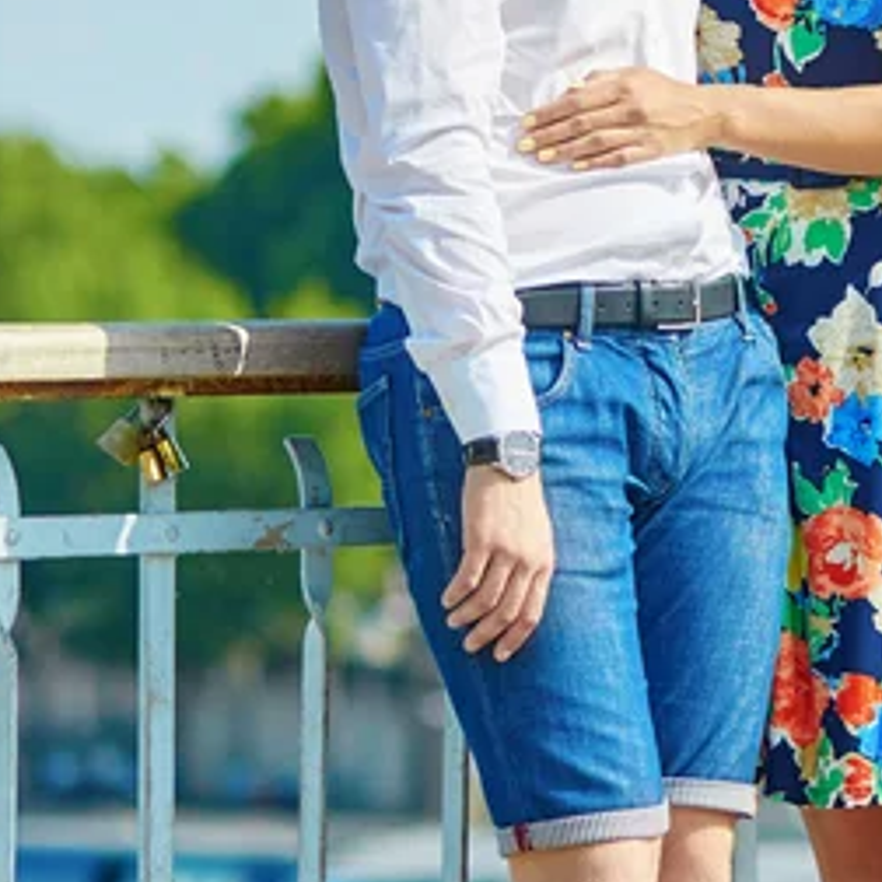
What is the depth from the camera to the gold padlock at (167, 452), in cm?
473.8
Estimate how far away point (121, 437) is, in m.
4.69
